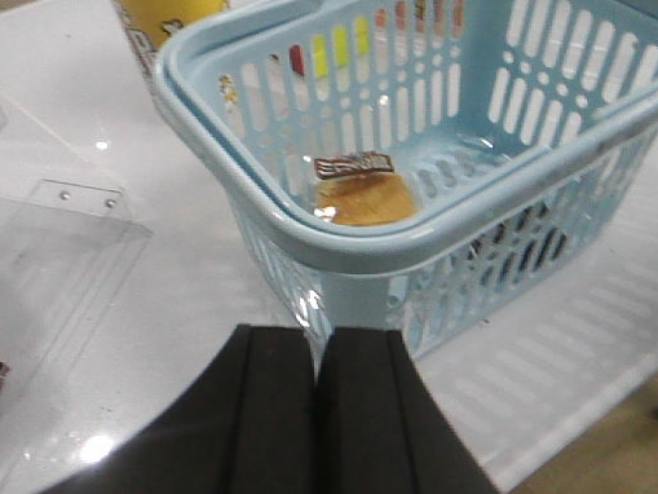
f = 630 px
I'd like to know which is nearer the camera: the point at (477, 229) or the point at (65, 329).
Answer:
The point at (477, 229).
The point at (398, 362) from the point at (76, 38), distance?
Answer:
77.9 centimeters.
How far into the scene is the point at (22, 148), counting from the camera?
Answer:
63.4 centimeters.
